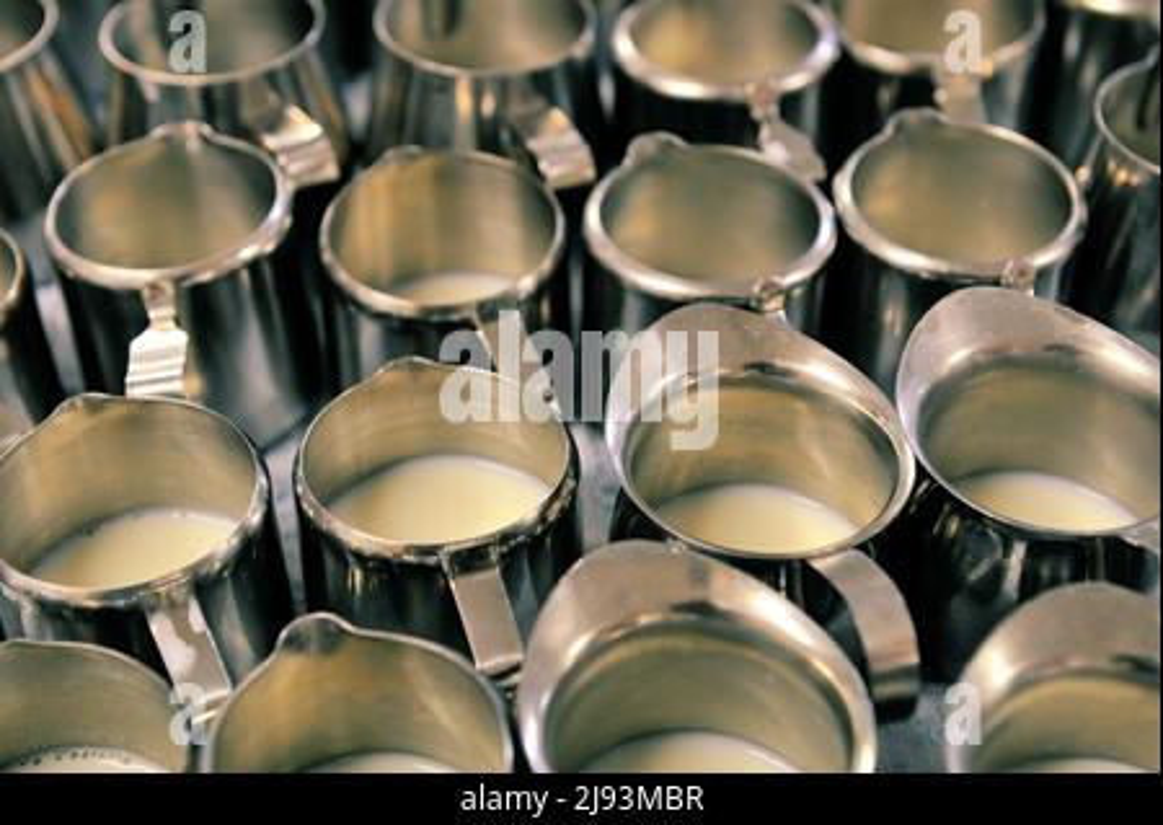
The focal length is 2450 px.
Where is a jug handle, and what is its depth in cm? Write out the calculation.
Pixel: (880, 629)
Endpoints: (848, 552), (911, 715)
Size in pixels = √((911 − 848)² + (715 − 552)²) = 175 px
Actual size ≈ 3.6 cm
Distance from the camera = focal length × actual size / size in pixels = 2450 × 3.6 / 175 = 50.4 cm
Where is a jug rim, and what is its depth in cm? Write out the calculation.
Pixel: (681, 614)
Endpoints: (533, 627), (843, 653)
Size in pixels = √((843 − 533)² + (653 − 627)²) = 311 px
Actual size ≈ 6.4 cm
Distance from the camera = focal length × actual size / size in pixels = 2450 × 6.4 / 311 = 50.4 cm
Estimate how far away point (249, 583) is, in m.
0.556
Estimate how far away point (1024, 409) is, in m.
0.593
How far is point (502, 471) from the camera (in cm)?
61.7
